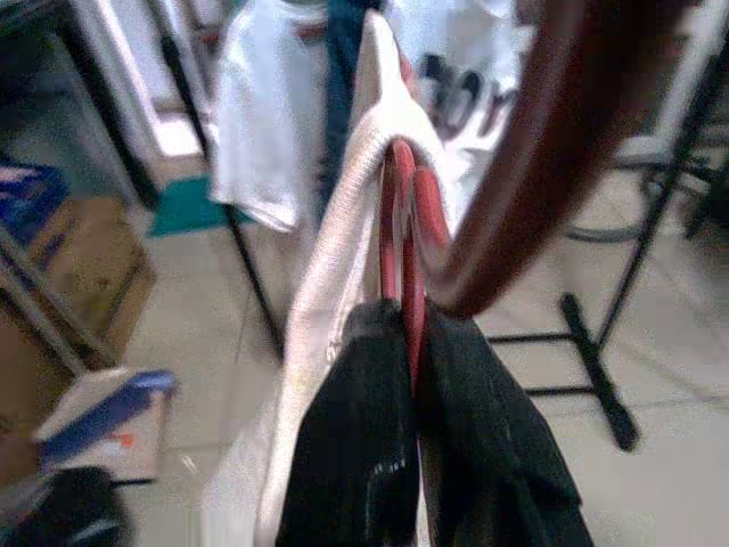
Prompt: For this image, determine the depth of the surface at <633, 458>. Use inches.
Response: around 32.0 inches

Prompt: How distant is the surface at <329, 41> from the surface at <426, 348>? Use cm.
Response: around 42.6 centimetres

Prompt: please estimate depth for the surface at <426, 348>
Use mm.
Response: around 75 millimetres

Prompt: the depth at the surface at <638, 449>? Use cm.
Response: around 82.3 centimetres

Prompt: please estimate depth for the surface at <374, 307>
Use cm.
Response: around 8.5 centimetres

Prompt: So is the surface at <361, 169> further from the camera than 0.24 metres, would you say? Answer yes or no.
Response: no

